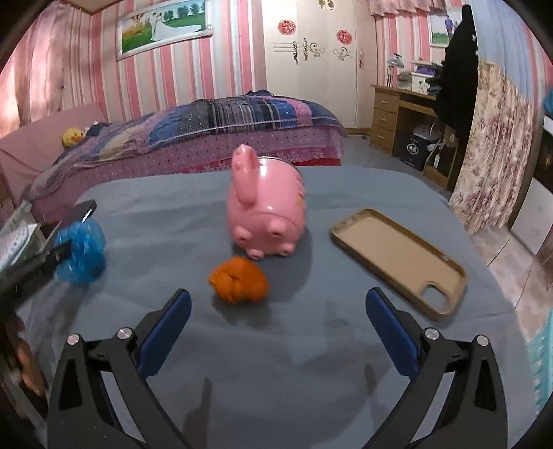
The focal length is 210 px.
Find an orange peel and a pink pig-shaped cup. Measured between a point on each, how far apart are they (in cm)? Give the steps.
Orange peel: at (238, 279), depth ≈ 15.5 cm
Pink pig-shaped cup: at (266, 210), depth ≈ 16.4 cm
Gap across the image ≈ 5.5 cm
Depth gap = 16.4 - 15.5 = 0.9 cm
Distance = √(gap across the image² + depth gap²) = √(5.5² + 0.9²) = 5.6 cm
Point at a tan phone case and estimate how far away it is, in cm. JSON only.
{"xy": [397, 259], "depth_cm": 18.1}
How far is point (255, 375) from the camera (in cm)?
11.3
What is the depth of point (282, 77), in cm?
195.7
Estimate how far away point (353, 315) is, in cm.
14.5
